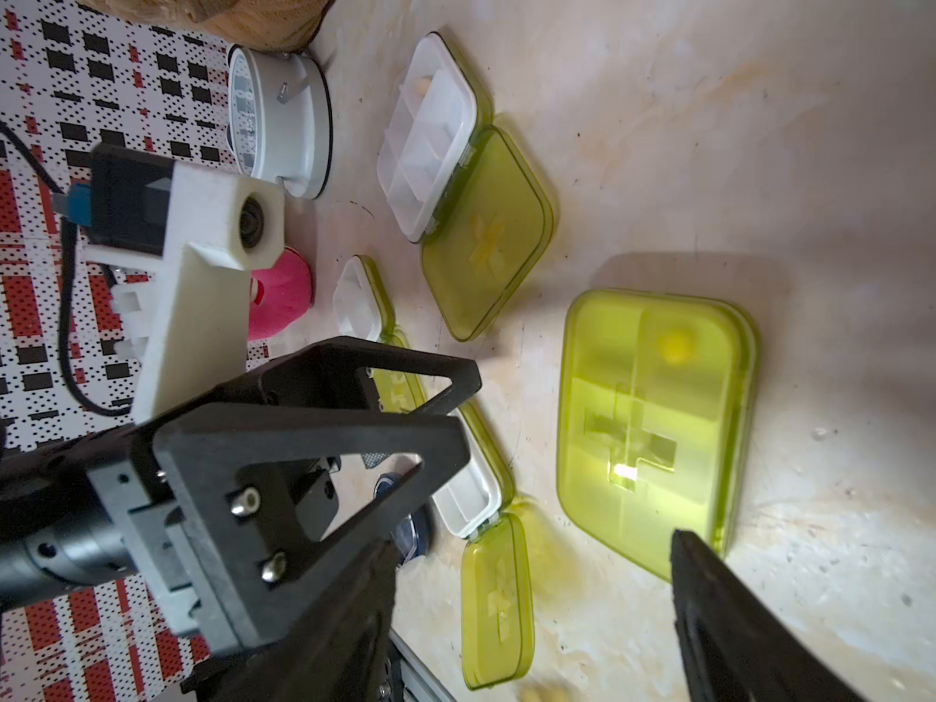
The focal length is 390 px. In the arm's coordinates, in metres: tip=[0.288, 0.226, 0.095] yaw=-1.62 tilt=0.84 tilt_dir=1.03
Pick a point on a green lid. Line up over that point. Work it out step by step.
Green lid: at (659, 354)
Going straight down, the gripper lands at: (657, 482)
Offset right in the picture ≈ 0.000 m
Offset up in the picture ≈ 0.043 m
Picture right, in the arm's axes = (cos(yaw), sin(yaw)) = (cos(-1.62), sin(-1.62)) = (-0.049, -0.999)
Picture up, in the arm's axes = (-sin(yaw), cos(yaw)) = (0.999, -0.049)
Move = offset right × picture right + offset up × picture up = 0.000 × (-0.049, -0.999) + 0.043 × (0.999, -0.049) = (0.043, -0.002) m
New position = tip + move = (0.288, 0.226) + (0.043, -0.002) = (0.331, 0.224) m
Length of the move = √(0.043² + (-0.002)²) = 0.043 m
Lined up before the move (within 0.02 m)? 0.043 ≥ 0.02, so no
